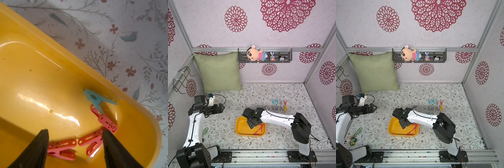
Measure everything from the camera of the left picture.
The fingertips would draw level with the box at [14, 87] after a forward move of 2 inches.
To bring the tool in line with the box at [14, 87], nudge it left.
